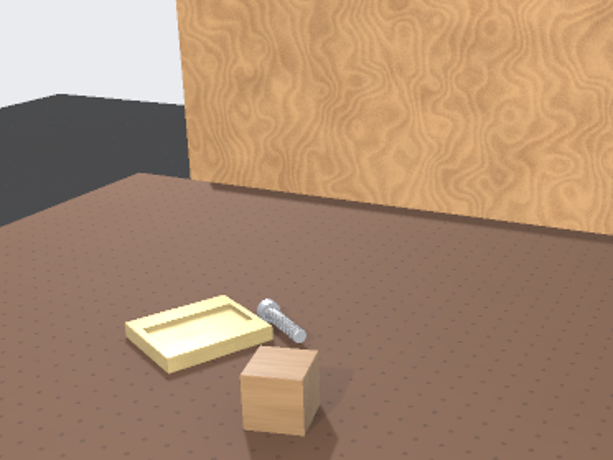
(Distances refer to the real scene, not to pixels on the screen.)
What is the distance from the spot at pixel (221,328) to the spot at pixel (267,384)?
12.3 cm
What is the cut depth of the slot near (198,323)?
0.4 cm
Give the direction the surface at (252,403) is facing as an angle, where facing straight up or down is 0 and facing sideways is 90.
90°
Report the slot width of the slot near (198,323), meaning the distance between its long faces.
3.4 cm
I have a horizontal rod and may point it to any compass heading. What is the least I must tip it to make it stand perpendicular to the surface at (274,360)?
90°
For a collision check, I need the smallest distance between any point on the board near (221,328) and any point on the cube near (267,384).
6.4 cm
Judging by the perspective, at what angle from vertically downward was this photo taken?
71°
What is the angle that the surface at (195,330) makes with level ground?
6°
